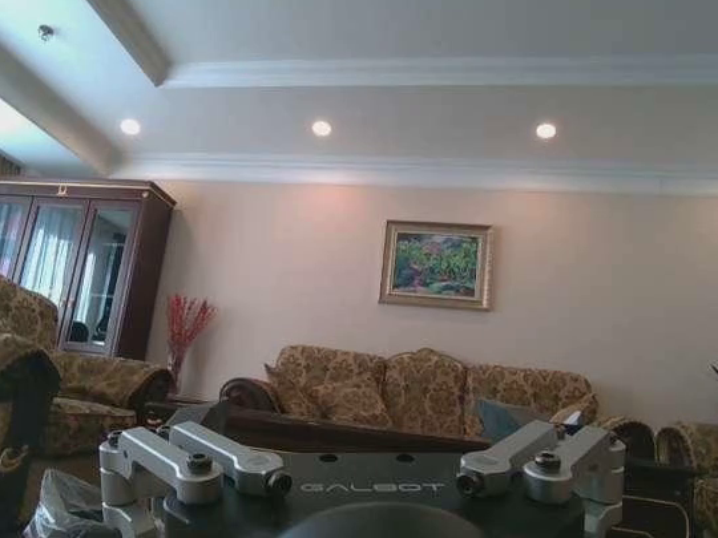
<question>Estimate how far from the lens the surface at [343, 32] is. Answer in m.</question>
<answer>The camera sees the surface at [343, 32] at a depth of 3.009 metres.</answer>
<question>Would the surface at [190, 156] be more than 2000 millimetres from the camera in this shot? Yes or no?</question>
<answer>yes</answer>
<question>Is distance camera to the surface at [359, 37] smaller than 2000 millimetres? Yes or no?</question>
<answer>no</answer>
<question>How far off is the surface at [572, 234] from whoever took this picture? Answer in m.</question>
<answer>The surface at [572, 234] is at a depth of 3.849 metres.</answer>
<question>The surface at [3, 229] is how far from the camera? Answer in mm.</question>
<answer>From the viewpoint of this photo, the surface at [3, 229] is 4051 millimetres away.</answer>
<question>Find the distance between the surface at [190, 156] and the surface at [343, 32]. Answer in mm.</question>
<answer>The estimated distance from the surface at [343, 32] to the surface at [190, 156] is 1981 millimetres.</answer>
